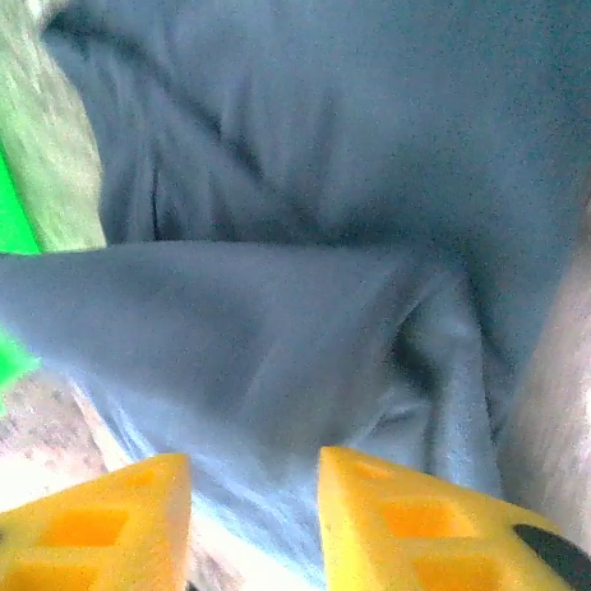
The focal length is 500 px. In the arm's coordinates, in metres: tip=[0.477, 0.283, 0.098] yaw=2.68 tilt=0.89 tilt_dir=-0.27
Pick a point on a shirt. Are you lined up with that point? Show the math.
Shirt: pixel (222, 336)
Where the gripper would land if it went straight down: (445, 331)
Offset right in the picture ≈ -0.040 m
Offset up in the picture ≈ -0.004 m
Picture right, in the arm's axes = (cos(yaw), sin(yaw)) = (cos(2.68), sin(2.68)) = (-0.895, 0.445)
Picture up, in the arm's axes = (-sin(yaw), cos(yaw)) = (-0.445, -0.895)
Move = offset right * picture right + offset up * picture up = -0.040 * (-0.895, 0.445) + (-0.004) * (-0.445, -0.895) = (0.038, -0.014) m
New position = tip + move = (0.477, 0.283) + (0.038, -0.014) = (0.515, 0.269) m
Length of the move = sqrt(0.038^2 + (-0.014)^2) = 0.040 m
Lined up (within 0.02 m)? 0.040 >= 0.02, so no
